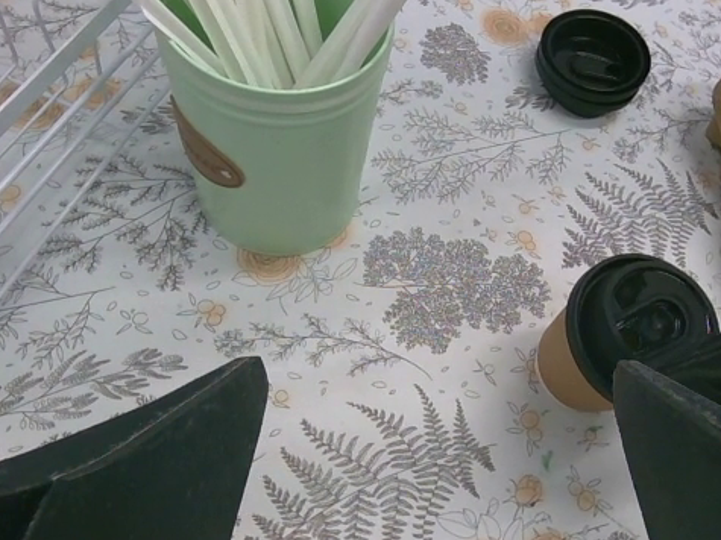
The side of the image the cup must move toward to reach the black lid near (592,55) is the right.
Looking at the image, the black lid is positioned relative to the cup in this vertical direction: up.
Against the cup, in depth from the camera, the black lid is farther.
